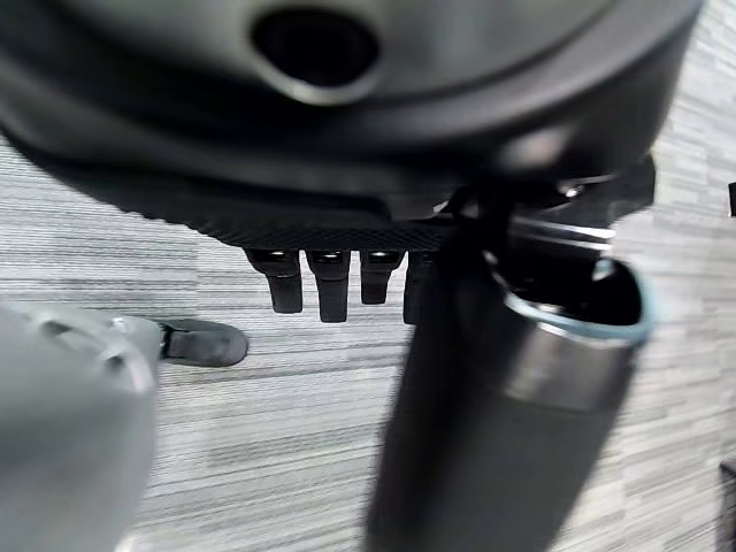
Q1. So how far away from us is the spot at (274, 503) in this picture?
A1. The depth is 22.9 in.

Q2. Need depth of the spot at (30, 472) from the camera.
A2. It's about 6.9 in away.

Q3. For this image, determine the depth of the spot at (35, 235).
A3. 18.4 in from the camera.

